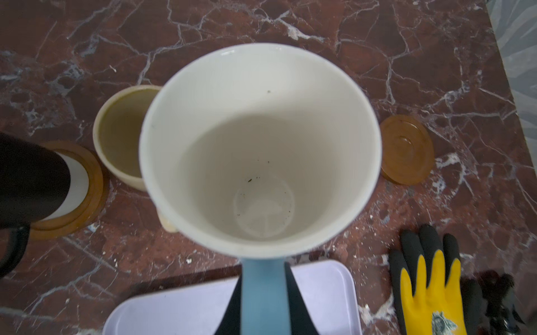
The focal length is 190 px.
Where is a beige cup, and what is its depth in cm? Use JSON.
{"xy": [122, 113], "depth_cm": 18.0}
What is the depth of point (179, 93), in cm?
7.7
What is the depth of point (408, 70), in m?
0.344
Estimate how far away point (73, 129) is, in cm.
24.8
